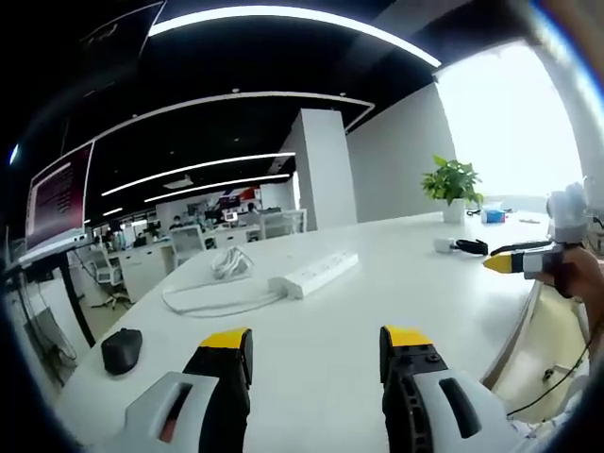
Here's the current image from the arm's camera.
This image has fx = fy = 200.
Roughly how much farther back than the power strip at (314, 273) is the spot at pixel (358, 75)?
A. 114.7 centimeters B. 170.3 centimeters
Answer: B.
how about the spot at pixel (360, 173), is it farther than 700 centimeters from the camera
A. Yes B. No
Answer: B.
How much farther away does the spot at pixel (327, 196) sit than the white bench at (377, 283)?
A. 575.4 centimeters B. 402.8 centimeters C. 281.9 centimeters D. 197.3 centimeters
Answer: C.
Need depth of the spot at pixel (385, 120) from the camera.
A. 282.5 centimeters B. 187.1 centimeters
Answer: A.
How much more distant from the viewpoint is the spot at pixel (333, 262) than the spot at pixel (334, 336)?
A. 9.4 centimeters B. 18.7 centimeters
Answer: B.
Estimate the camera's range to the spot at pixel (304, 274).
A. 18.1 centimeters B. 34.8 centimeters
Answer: B.
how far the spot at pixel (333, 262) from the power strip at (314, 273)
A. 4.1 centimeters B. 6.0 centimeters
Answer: B.
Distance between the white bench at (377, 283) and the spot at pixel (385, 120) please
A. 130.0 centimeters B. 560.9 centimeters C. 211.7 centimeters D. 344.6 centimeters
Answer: D.
